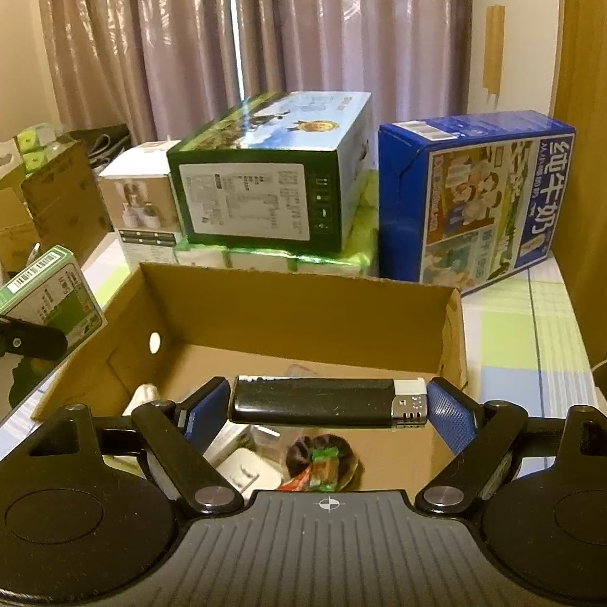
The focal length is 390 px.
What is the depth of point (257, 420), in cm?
13.3
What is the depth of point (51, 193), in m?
1.006
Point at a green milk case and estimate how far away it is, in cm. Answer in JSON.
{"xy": [272, 180], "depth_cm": 39.4}
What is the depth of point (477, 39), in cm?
93.5
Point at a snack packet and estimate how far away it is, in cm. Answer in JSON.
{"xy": [322, 466], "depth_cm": 30.7}
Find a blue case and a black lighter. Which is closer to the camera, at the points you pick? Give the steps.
Blue case: at (476, 201), depth ≈ 42.2 cm
Black lighter: at (314, 402), depth ≈ 13.5 cm
Comparison: 13.5 < 42.2
Answer: black lighter
